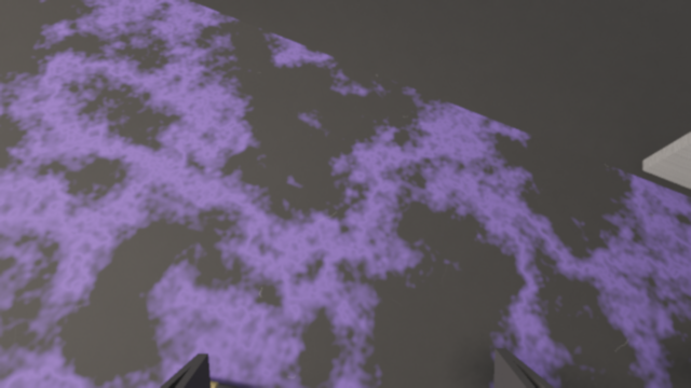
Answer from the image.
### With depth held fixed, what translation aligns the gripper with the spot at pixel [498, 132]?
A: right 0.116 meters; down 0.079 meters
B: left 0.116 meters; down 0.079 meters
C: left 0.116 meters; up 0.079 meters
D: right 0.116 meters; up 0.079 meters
D

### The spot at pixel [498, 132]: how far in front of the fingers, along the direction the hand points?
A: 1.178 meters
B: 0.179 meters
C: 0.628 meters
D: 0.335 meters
B

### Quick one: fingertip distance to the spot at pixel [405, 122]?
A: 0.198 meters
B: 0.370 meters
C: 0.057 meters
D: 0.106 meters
A

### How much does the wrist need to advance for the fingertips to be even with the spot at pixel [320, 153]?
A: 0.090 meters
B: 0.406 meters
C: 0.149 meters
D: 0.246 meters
C

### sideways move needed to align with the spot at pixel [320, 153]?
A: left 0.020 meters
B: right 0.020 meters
A

